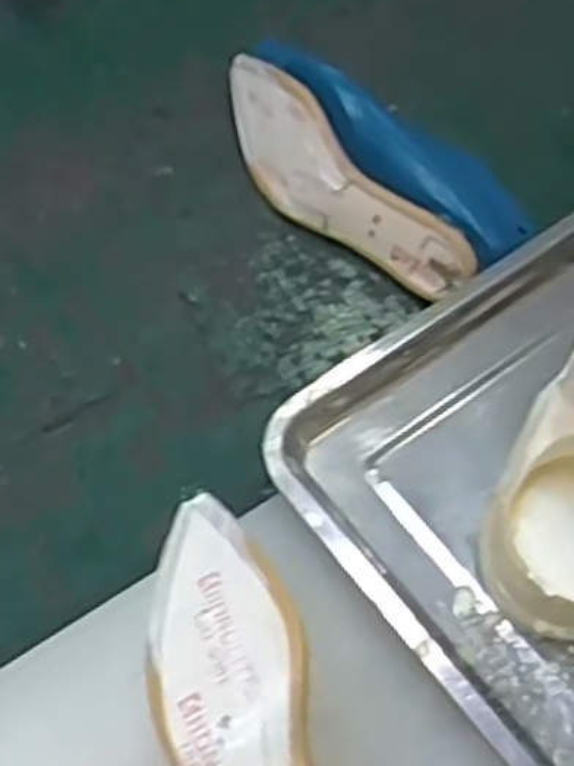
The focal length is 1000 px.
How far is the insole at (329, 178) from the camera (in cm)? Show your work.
Endpoints: (228, 72), (457, 286)
Real span ≈ 22.1 cm
Apparent span = √((457 − 228)² + (286 − 72)²) = 313 px
Depth = focal length × real span / apparent span = 1000 × 22.1 / 313 = 70.6 cm
